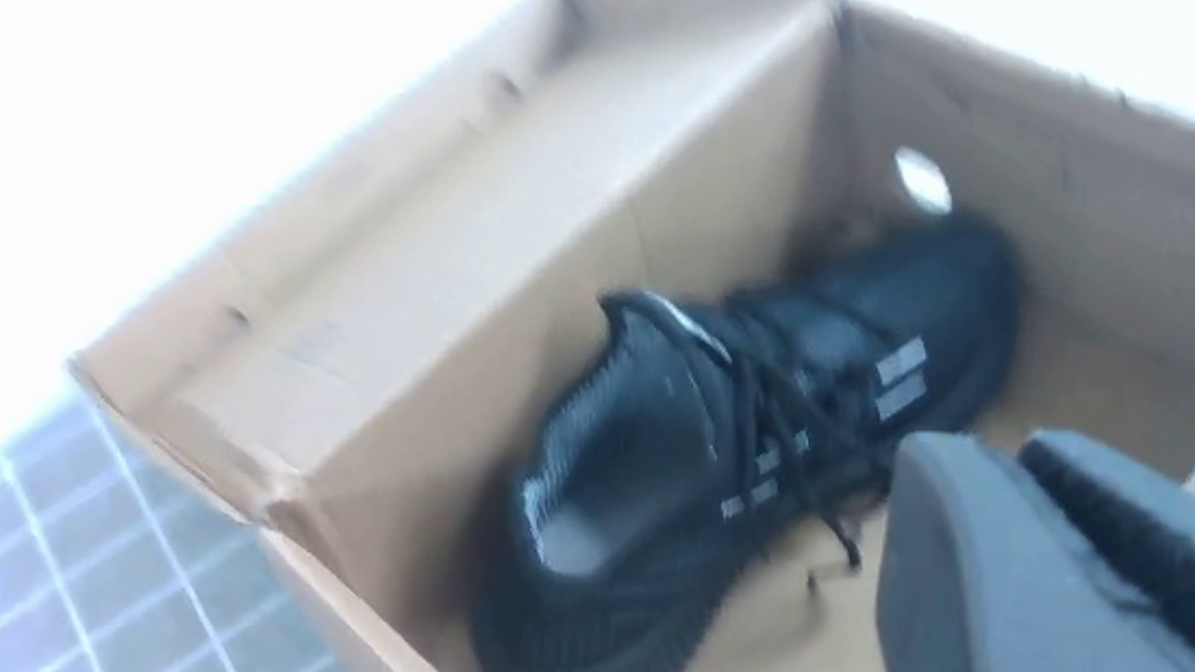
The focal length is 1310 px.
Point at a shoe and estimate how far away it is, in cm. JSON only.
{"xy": [728, 418], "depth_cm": 46.8}
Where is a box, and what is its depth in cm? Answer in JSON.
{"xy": [685, 114], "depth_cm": 53.3}
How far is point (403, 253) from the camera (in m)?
0.583
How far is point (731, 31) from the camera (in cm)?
57.6
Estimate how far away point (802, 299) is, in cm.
52.4
